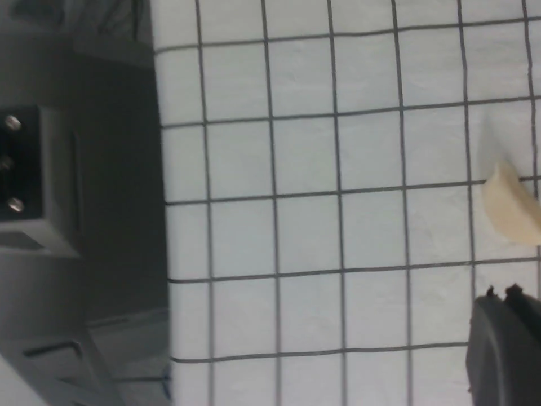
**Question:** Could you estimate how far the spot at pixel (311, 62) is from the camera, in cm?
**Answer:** 32.3 cm

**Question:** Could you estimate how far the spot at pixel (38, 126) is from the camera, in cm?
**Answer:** 33.3 cm

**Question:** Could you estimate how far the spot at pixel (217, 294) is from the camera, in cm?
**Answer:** 31.1 cm

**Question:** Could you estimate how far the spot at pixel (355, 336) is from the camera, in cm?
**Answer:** 30.3 cm

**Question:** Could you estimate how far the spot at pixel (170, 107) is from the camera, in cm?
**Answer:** 32.7 cm

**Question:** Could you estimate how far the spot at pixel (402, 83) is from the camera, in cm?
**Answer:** 31.8 cm

